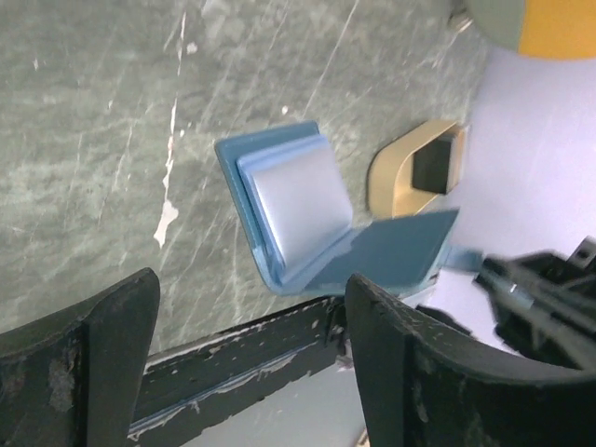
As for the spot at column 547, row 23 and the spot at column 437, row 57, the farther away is the spot at column 437, row 57.
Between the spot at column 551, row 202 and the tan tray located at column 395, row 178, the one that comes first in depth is the tan tray located at column 395, row 178.
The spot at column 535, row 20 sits 48.4 cm from the camera.
